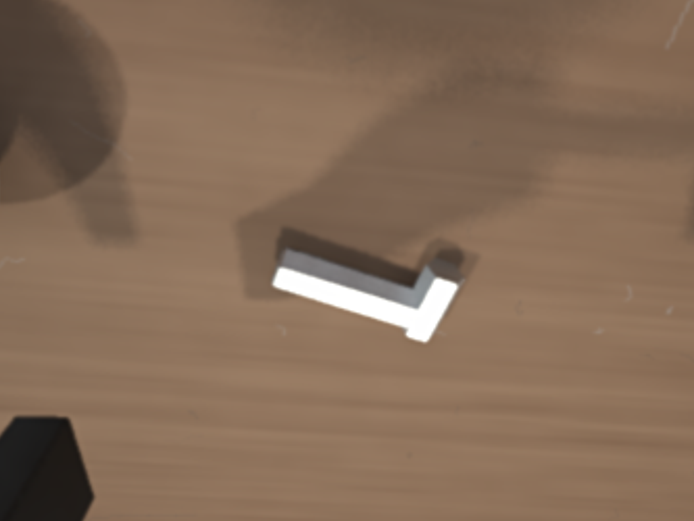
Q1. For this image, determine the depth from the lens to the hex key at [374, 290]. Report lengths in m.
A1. 0.140m

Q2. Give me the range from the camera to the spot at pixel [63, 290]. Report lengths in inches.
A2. 6.0in

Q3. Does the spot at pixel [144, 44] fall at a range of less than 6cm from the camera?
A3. no

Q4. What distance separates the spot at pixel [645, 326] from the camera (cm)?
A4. 14.9cm

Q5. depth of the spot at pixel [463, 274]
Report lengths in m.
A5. 0.144m

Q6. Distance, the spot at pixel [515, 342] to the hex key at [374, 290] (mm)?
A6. 38mm

